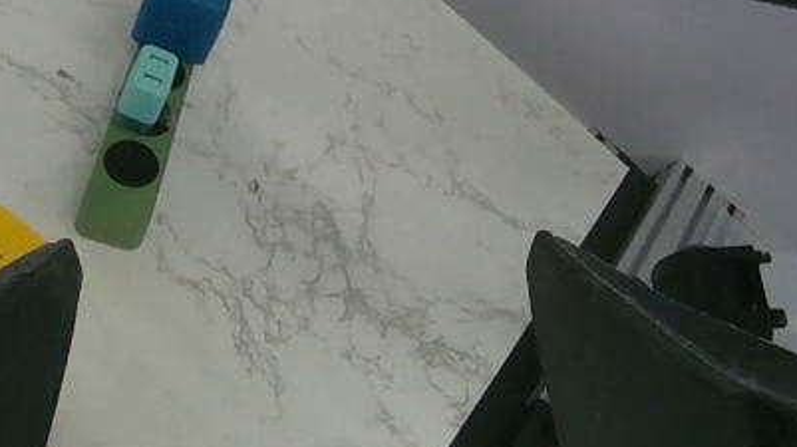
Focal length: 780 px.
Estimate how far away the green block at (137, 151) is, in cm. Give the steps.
True size ≈ 4.5 cm
Edge pixels: (104, 140), (168, 162)
Size in the image = √((168 - 104)² + (162 - 140)²) = 68 px
Depth = focal length × true size / size in the image = 780 × 4.5 / 68 = 51.6 cm
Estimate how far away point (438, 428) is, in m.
0.537
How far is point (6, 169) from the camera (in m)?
0.517
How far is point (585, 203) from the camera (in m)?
0.736
